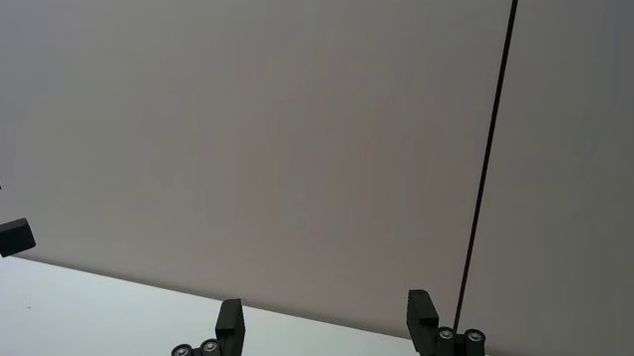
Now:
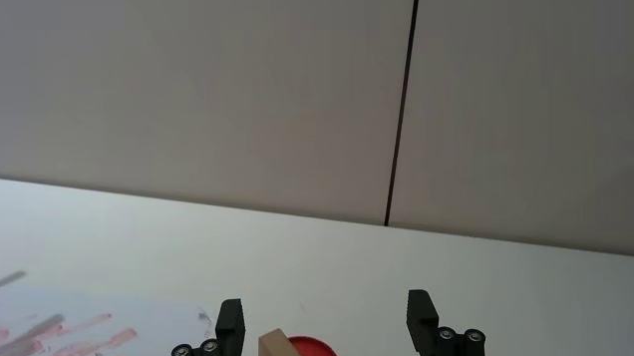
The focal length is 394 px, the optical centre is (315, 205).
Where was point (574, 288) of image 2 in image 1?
out of view
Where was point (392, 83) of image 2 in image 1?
[464, 210]
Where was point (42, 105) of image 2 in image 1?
[124, 206]
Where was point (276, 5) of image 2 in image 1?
[354, 135]
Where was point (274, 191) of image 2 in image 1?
[336, 304]
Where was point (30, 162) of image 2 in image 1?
[103, 255]
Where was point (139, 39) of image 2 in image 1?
[221, 156]
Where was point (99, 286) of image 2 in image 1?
out of view
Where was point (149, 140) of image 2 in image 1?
[217, 244]
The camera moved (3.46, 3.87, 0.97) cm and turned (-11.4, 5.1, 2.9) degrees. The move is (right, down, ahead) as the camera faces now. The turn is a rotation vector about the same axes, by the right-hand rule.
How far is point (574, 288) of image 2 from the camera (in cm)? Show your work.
Match in image 1: out of view, so can't triangulate
Estimated depth ≈ 36.7 cm
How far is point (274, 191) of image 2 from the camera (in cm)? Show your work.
Match in image 1: (336, 304)
Lens distortion: small
With the camera's turn undone = (336, 304) rotated by (11.4, -5.1, -2.9) degrees = (304, 223)
Parallax in y = 223 - 191 = 32 px
Pixels from centre = 223 - 205 = 18 px
Depth = (focal length × move down - pixels from centre × move ahead) / parallax = (394 × 3.87 - 18 × 0.97) / 32 = (1524.78 - 17.46) / 32 = 1507.32 / 32 = 47.1 cm
